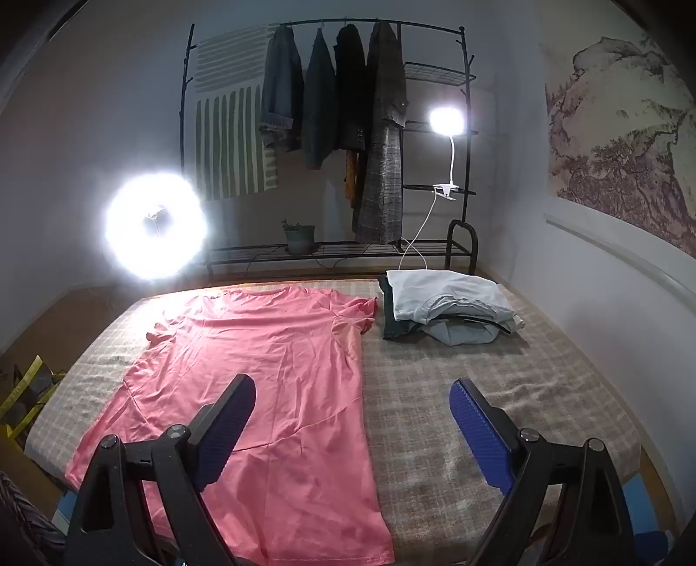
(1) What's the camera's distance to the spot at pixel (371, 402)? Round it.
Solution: around 36 centimetres
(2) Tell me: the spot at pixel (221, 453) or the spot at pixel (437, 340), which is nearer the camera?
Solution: the spot at pixel (221, 453)
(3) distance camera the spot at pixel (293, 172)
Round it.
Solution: around 143 centimetres
